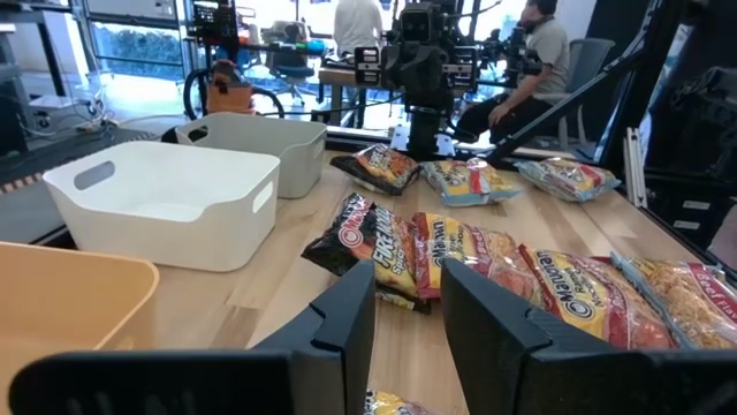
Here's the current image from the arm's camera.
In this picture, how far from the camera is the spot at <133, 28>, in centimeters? 351.3 cm
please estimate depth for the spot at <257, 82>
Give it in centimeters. 350.6 cm
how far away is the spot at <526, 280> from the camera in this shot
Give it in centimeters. 33.8 cm
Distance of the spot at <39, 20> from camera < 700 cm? Yes
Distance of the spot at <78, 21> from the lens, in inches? 134.8 in
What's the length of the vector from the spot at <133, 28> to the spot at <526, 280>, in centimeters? 437.9 cm
